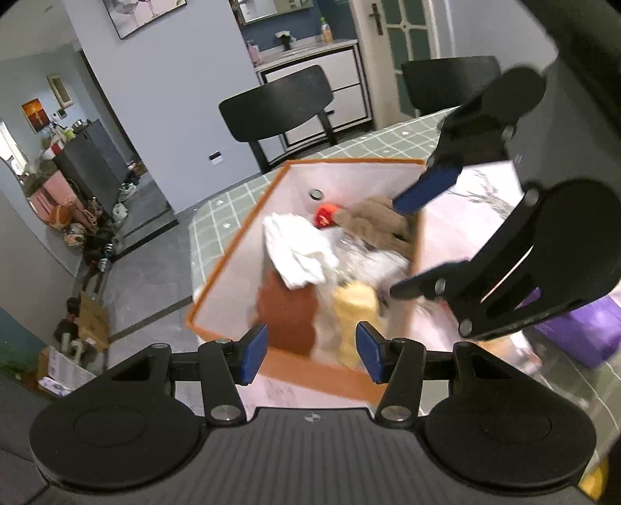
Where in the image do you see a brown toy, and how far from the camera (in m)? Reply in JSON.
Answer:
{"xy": [285, 311], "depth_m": 0.310}

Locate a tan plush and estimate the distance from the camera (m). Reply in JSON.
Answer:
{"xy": [379, 225], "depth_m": 0.324}

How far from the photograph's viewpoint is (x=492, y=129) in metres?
0.116

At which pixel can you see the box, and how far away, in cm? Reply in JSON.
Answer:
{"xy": [229, 255], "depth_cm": 32.6}

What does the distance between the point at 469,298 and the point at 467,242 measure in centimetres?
31.7

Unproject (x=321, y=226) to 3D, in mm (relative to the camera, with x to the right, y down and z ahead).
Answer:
(16, -48, 424)

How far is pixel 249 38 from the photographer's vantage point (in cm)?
172.8

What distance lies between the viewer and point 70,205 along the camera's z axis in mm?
1800

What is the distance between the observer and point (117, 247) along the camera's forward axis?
2.020 m

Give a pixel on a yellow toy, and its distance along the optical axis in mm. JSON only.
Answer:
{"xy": [355, 307], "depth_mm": 282}

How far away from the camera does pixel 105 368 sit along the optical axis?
4.108ft

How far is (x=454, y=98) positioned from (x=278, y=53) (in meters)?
1.779

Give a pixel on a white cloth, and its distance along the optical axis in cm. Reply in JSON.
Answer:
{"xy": [299, 249], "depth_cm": 34.4}

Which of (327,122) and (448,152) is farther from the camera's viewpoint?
(327,122)

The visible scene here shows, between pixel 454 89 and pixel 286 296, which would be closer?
pixel 286 296

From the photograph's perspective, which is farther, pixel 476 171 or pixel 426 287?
pixel 476 171

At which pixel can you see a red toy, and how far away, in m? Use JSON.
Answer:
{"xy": [325, 216], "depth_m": 0.423}

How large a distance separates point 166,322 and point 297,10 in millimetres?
2424

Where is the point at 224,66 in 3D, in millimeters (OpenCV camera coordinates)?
(-527, -1170, 1418)

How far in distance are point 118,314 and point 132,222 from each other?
1.104m

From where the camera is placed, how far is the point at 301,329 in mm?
301

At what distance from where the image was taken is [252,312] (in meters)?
0.370

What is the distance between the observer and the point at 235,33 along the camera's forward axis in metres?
1.296
